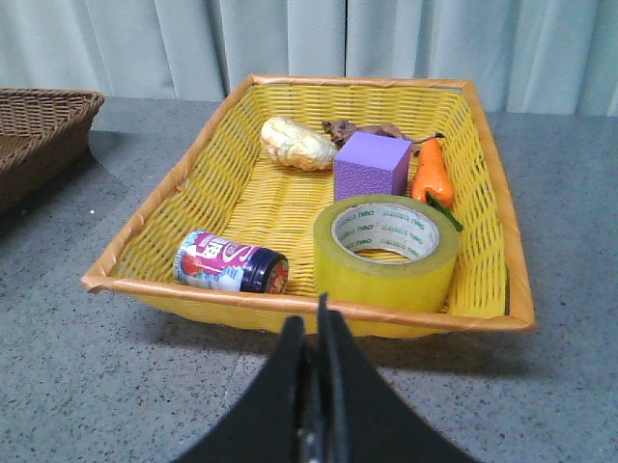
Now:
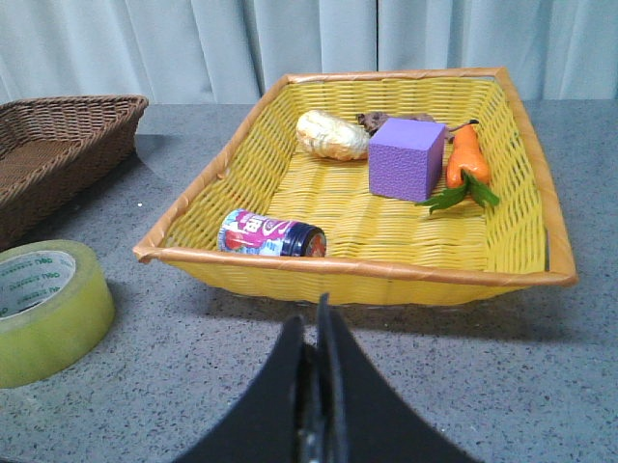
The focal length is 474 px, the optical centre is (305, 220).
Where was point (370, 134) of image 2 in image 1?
[336, 145]
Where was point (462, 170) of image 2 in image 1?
[426, 191]
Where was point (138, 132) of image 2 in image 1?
[93, 129]
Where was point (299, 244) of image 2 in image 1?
[261, 272]
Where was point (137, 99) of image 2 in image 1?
[92, 96]
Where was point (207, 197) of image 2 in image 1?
[164, 213]
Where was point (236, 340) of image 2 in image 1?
[190, 371]
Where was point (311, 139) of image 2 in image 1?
[276, 148]
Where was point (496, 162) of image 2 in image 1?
[460, 182]
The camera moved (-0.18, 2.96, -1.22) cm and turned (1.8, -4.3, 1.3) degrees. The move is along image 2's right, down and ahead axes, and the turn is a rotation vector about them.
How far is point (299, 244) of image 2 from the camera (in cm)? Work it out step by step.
Match in image 1: (261, 272)
Lens distortion: small
Corrected for the turn = (261, 272) rotated by (-1.8, 4.3, -1.3) degrees = (298, 287)
Parallax in y = 287 - 244 = 43 px
Pixels from centre = 287 - 220 = 67 px
Depth = (focal length * move down - pixels from centre * move ahead) / parallax = (474 * 2.96 - 67 * (-1.22)) / 43 = (1403.04 - (-81.74)) / 43 = 1484.78 / 43 = 34.5 cm
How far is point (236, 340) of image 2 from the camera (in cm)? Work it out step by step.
Match in image 1: (190, 371)
Lens distortion: small
Corrected for the turn = (190, 371) rotated by (-1.8, 4.3, -1.3) degrees = (230, 387)
Parallax in y = 387 - 340 = 47 px
Pixels from centre = 387 - 220 = 167 px
Depth = (focal length * move down - pixels from centre * move ahead) / parallax = (474 * 2.96 - 167 * (-1.22)) / 47 = (1403.04 - (-203.74)) / 47 = 1606.78 / 47 = 34.2 cm
